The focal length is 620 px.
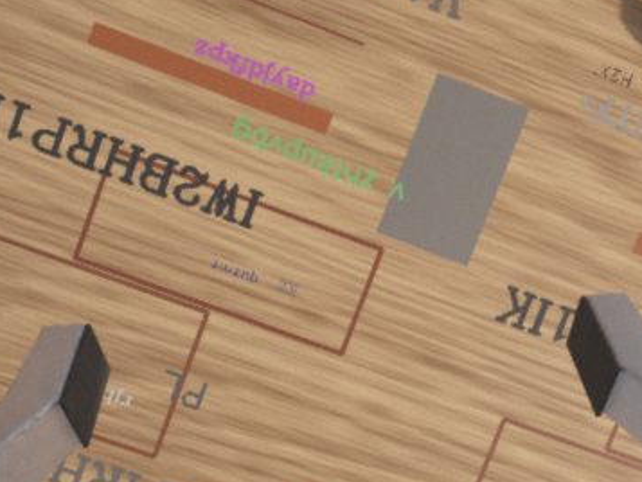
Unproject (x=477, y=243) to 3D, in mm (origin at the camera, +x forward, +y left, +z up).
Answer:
(239, -61, -1)

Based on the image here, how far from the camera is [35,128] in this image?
0.232 m

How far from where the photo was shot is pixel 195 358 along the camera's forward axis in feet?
0.801

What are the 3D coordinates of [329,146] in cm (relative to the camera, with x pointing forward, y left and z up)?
(23.4, -0.3, 3.6)

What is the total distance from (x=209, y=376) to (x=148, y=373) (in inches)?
0.93

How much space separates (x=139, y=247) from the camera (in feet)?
0.782

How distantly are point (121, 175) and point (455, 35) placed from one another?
137 millimetres

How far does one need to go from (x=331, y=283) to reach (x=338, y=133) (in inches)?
2.27

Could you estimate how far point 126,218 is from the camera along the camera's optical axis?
9.32 inches

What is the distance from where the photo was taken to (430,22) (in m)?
0.228

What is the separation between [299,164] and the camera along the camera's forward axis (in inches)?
9.23

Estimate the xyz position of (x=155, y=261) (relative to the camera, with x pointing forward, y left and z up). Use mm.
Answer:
(239, 63, -8)

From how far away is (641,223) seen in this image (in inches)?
9.38

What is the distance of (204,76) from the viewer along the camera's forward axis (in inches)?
9.05

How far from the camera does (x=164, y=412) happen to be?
0.810 ft
